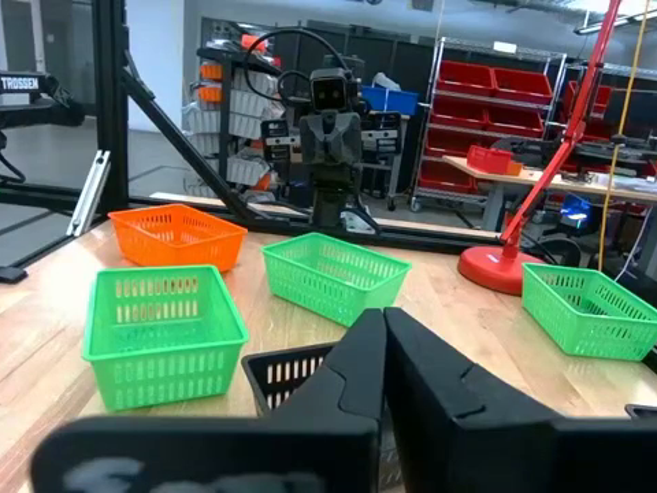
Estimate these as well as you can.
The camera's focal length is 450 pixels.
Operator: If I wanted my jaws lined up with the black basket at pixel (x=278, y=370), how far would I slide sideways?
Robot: Left: 0.053 m
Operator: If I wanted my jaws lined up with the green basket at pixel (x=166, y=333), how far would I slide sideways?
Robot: Left: 0.172 m
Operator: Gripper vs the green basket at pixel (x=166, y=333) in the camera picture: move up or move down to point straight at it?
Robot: Down
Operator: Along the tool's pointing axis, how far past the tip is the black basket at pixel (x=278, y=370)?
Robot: 0.174 m
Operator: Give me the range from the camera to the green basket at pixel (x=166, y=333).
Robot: 0.418 m
